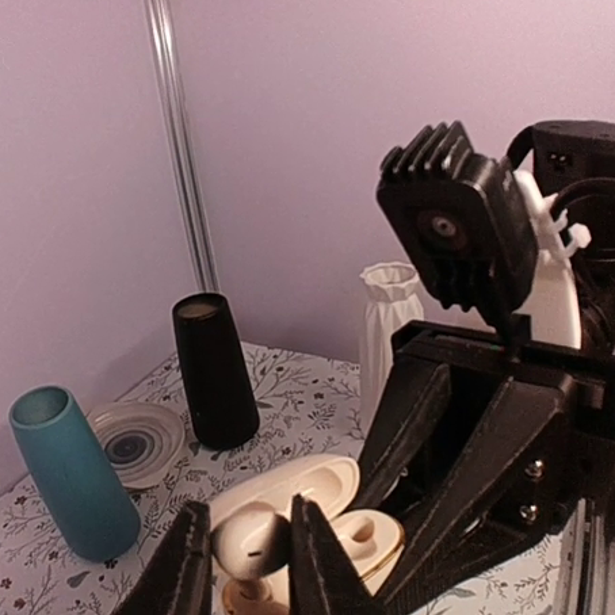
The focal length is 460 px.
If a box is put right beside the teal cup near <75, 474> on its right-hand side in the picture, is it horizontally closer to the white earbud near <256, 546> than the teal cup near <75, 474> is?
yes
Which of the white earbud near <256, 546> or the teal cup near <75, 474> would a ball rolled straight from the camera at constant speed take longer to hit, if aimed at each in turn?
the teal cup
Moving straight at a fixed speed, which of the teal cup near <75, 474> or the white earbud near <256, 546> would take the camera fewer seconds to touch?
the white earbud
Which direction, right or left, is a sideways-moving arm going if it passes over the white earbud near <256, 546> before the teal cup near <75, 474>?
left
